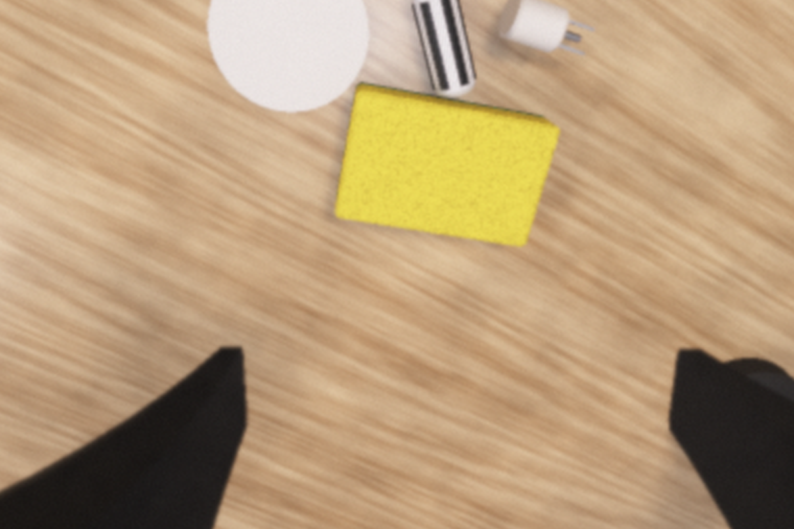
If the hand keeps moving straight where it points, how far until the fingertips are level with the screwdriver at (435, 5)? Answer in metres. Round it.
0.24 m in the pointing direction.
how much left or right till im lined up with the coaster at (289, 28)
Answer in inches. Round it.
3 in to the left, roughly.
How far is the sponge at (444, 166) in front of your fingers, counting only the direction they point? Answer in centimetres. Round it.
About 24 cm, forward only.
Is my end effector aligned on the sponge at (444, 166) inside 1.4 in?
Yes.
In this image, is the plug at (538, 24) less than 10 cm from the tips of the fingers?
No.
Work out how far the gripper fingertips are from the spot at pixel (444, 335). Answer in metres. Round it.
I estimate 0.32 m.
